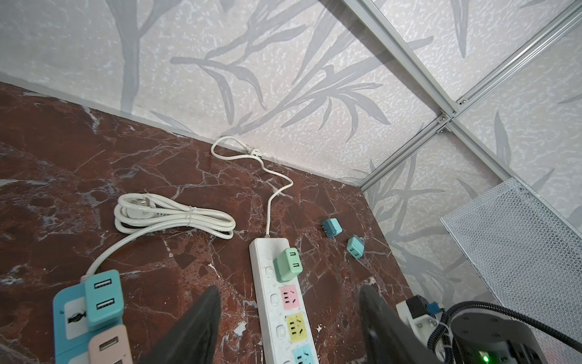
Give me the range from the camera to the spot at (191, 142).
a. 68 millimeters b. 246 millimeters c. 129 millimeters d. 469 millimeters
d
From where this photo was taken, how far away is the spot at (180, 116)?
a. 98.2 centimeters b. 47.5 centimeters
b
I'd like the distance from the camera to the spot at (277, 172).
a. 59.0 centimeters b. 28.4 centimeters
a
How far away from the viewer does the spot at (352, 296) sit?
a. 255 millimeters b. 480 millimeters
b
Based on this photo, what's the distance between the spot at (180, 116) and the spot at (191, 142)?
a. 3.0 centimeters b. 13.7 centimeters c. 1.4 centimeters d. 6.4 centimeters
d
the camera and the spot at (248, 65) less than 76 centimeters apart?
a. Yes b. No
a
